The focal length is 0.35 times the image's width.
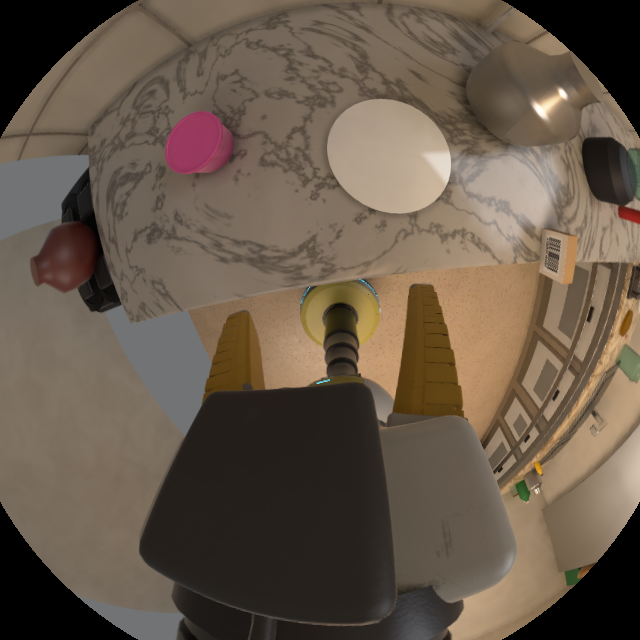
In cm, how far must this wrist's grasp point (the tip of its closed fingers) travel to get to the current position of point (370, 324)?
109.6

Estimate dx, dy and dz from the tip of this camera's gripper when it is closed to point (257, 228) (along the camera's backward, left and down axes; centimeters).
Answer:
(-26.2, 14.0, -18.8)

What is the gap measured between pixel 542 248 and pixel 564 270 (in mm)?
99

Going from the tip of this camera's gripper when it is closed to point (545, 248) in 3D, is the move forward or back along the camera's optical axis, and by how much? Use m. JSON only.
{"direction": "forward", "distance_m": 0.187}

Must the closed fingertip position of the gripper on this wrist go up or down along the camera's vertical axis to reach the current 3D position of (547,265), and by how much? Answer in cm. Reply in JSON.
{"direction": "up", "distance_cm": 14.3}

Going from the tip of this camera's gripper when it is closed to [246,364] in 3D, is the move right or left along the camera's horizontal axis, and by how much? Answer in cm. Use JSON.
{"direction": "left", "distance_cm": 4.4}

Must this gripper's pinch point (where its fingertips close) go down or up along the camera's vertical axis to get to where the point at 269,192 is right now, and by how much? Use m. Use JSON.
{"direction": "up", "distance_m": 0.255}

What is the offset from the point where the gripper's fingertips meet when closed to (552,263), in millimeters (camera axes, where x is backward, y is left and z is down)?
(-173, -612, -145)

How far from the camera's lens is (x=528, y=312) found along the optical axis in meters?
1.373

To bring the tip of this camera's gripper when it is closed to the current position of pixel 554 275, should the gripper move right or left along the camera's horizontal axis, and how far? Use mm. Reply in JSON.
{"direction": "right", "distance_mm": 616}

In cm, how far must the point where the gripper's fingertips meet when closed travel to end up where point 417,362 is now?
9.7

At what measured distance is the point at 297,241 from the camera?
441mm

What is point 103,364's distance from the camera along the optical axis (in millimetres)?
1567

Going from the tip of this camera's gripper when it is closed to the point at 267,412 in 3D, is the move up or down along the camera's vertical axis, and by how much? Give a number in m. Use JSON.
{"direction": "down", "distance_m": 0.020}

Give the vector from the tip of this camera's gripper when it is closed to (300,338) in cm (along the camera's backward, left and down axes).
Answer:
(-145.4, 15.1, 14.2)

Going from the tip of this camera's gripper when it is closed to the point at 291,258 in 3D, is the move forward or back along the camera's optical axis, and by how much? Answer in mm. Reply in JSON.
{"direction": "forward", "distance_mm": 290}

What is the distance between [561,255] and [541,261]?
85mm

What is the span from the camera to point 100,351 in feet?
5.098

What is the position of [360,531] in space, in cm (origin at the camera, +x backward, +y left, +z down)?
(-1.4, -0.4, 2.0)

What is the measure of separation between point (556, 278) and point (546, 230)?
131mm
